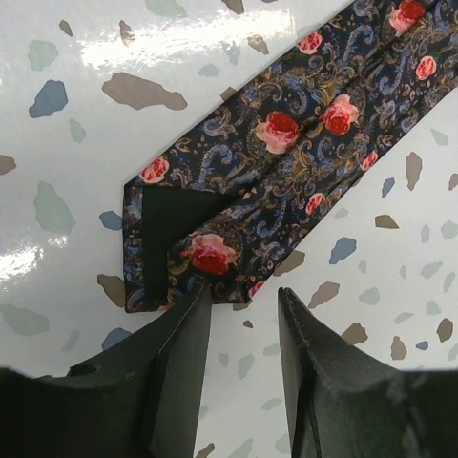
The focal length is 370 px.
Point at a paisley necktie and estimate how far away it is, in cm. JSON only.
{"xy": [224, 204], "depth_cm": 16.0}
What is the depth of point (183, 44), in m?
0.14
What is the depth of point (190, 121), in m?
0.15
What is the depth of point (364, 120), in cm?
17.4
